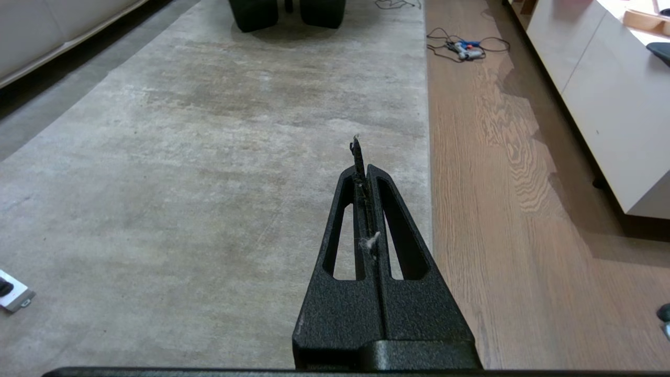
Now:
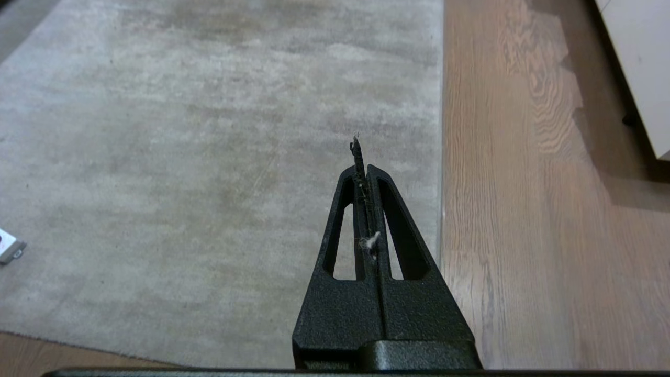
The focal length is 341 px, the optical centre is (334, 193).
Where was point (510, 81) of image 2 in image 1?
[490, 150]
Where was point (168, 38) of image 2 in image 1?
[186, 114]
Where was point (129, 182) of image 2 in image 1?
[140, 236]
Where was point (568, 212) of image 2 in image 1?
[553, 264]
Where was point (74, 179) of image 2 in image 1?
[89, 233]
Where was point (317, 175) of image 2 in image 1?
[317, 231]
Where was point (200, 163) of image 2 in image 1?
[208, 219]
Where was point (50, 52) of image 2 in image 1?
[82, 124]
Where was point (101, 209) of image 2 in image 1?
[111, 260]
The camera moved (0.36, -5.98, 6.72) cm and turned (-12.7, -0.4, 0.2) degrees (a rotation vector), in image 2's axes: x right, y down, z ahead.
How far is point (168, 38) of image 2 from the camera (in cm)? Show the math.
In image 1: (186, 114)
Lens distortion: small
Corrected for the turn = (186, 114) rotated by (12.7, 0.4, -0.2) degrees = (177, 30)
Shift in x = 177 - 168 = 9 px, too small to triangulate
Depth by eye ≈ 115.7 cm
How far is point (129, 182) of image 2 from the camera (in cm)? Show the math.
In image 1: (140, 236)
Lens distortion: small
Corrected for the turn = (140, 236) rotated by (12.7, 0.4, -0.2) degrees = (144, 161)
Shift in y = 161 - 182 = -21 px
Pixels from centre = 161 - 193 = -32 px
Depth = (focal length · move down - pixels from centre · move ahead) / shift = (341 · (-5.98) - (-32) · 6.72) / (-21) = (-2039.18 - (-215.04)) / (-21) = -1824.14 / (-21) = 86.9 cm
